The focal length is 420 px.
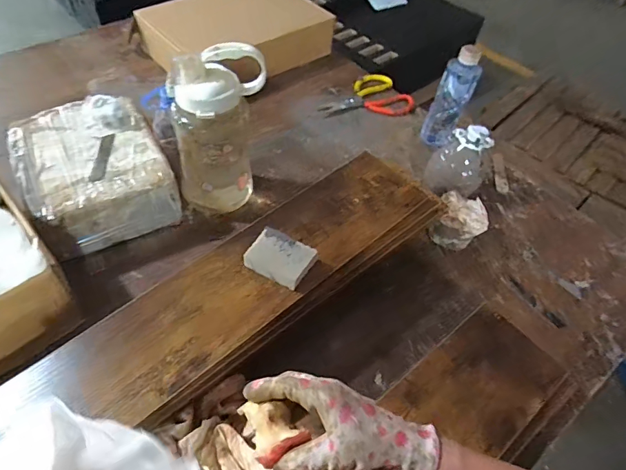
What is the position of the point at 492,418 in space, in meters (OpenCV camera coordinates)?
(0.194, 0.201, 0.464)

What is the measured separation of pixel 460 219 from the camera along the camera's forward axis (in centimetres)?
67.2

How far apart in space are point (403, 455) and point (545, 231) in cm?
52.2

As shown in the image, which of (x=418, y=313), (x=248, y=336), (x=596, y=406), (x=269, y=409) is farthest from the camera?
(x=596, y=406)

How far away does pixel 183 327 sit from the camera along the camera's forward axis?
1.446 feet

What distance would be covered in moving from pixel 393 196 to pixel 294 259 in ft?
0.598

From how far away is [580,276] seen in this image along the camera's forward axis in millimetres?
667

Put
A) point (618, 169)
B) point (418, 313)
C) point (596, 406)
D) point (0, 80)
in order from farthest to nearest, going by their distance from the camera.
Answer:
point (618, 169), point (596, 406), point (0, 80), point (418, 313)

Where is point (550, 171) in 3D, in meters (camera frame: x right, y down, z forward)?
(0.836, -0.219, 1.578)

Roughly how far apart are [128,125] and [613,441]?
1457mm

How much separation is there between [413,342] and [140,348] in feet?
1.156

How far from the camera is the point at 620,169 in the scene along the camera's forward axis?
1.513 m

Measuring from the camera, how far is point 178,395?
0.408 meters

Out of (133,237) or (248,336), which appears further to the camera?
(133,237)

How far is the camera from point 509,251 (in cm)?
68.9

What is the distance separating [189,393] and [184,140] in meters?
0.346

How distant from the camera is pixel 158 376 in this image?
40.9cm

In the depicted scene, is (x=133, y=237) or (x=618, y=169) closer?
(x=133, y=237)

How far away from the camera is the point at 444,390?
0.473 metres

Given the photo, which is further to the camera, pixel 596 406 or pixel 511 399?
pixel 596 406

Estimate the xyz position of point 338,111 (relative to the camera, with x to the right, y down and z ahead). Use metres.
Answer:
(0.051, -0.250, 0.886)

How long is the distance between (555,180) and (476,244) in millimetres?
1073

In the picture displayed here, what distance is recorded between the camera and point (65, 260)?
22.57 inches
